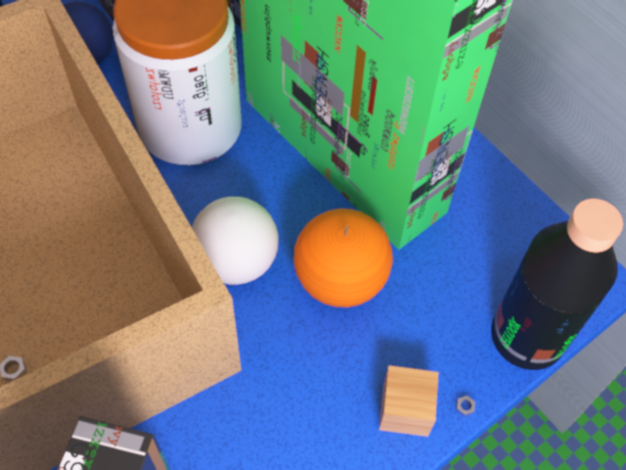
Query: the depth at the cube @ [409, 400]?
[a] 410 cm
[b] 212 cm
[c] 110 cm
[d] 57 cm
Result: [d] 57 cm
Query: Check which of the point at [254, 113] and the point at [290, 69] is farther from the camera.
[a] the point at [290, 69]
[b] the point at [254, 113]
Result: [b] the point at [254, 113]
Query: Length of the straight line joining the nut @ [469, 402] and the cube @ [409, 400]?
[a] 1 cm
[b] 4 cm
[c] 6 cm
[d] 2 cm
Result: [c] 6 cm
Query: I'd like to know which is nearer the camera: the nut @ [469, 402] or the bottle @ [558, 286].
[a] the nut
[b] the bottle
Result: [b] the bottle
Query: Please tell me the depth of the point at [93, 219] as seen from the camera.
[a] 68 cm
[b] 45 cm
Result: [a] 68 cm
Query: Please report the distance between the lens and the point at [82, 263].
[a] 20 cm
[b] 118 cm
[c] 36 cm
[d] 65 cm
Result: [d] 65 cm
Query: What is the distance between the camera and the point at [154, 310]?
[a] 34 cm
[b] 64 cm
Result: [b] 64 cm
